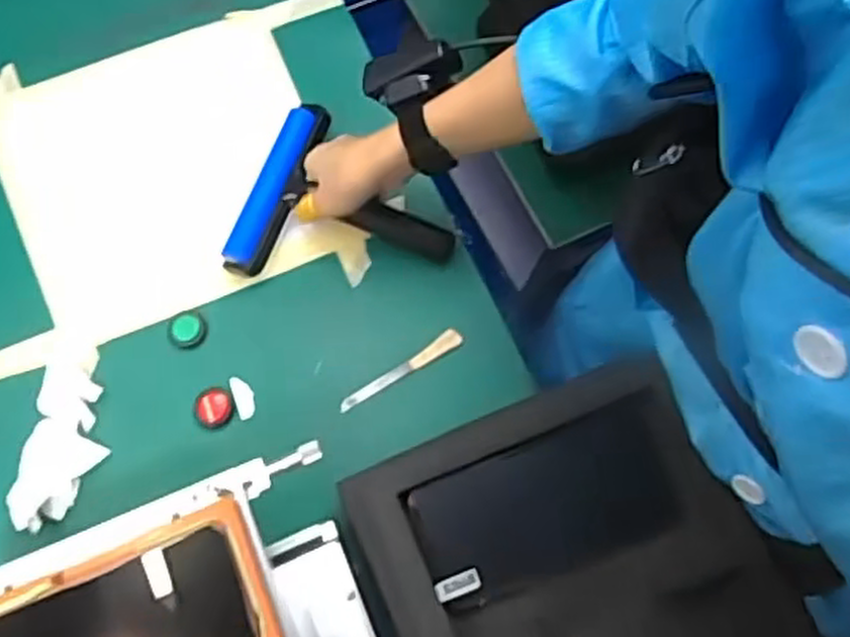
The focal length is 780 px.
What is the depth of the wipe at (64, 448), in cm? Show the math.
Opposite edges: (91, 344), (35, 533)
True size parallel to the image plane ≈ 15.6 cm
Size in pixels = √((91 − 35)² + (533 − 344)²) = 197 px
Depth = focal length × true size / size in pixels = 780 × 15.6 / 197 = 61.8 cm
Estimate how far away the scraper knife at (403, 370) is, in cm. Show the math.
Opposite edges: (341, 412), (460, 333)
True size parallel to the image plane ≈ 11.8 cm
Size in pixels = √((460 − 341)² + (412 − 333)²) = 143 px
Depth = focal length × true size / size in pixels = 780 × 11.8 / 143 = 64.4 cm
